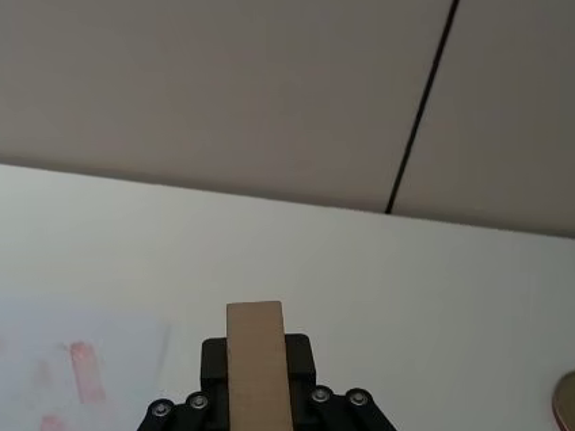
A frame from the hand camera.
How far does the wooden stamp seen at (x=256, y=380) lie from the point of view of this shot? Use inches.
~6.0 in
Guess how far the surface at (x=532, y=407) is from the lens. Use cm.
~32.2 cm
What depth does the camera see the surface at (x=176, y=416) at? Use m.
~0.141 m
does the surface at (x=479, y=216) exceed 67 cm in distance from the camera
no
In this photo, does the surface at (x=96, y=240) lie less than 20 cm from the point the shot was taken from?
no
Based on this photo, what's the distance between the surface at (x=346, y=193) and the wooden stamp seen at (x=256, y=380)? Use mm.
~299 mm
